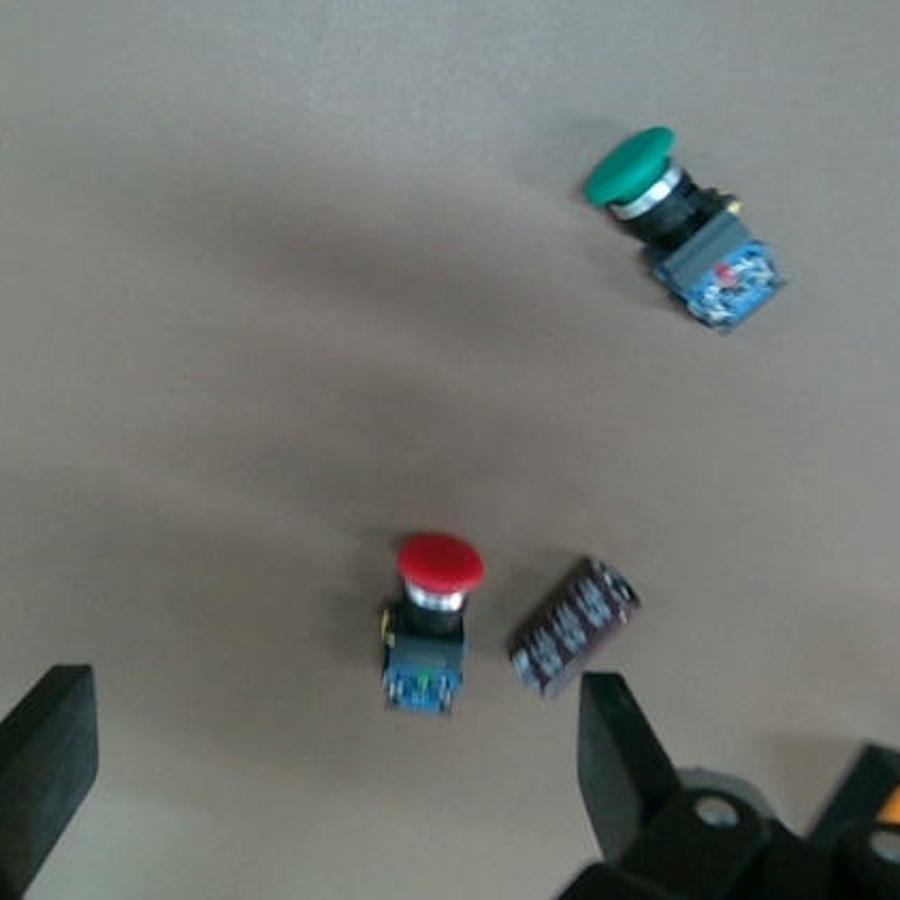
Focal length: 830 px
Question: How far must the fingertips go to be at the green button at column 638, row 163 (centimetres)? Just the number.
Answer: 21.6

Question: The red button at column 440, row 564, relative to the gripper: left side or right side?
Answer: right

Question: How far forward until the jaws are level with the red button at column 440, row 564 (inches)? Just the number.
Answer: 7.7

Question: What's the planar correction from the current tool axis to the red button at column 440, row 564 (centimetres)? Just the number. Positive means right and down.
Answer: (3.0, 3.9)

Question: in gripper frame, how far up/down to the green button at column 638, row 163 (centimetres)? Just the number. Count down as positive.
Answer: -12.5

